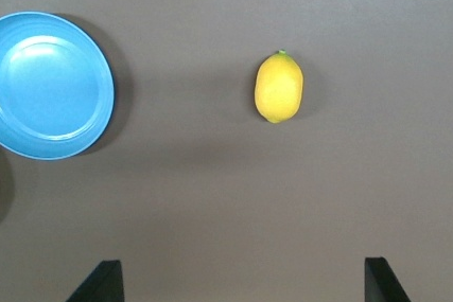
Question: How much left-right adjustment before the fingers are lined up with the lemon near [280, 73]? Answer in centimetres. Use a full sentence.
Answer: Lining my fingers up with the lemon near [280, 73] takes a sideways move of 2.5 centimetres right.

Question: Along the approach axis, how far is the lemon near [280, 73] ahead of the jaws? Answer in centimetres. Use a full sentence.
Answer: In the gripper's forward direction, the gap from the tips to the lemon near [280, 73] measures 35.3 centimetres.

